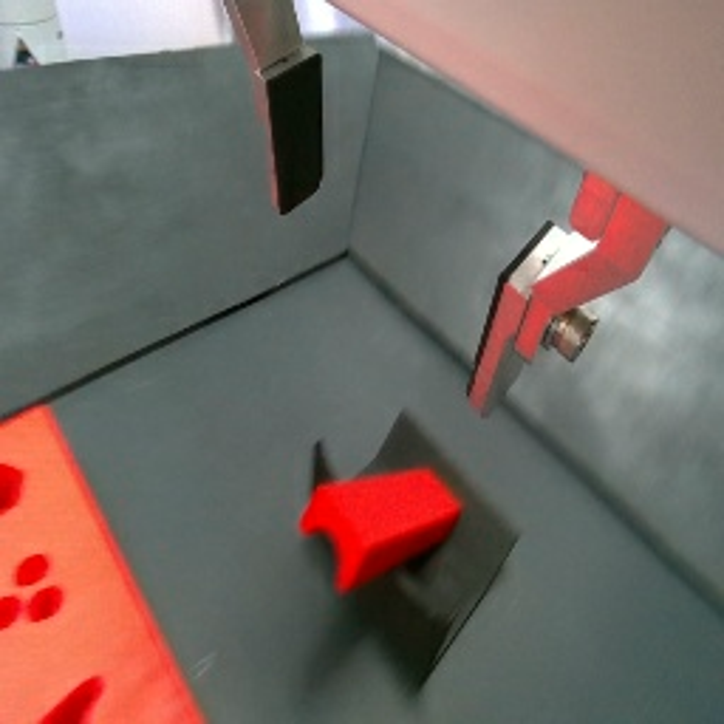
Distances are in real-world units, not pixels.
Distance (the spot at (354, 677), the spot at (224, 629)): 0.09 m
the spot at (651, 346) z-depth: 0.41 m
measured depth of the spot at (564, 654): 0.32 m
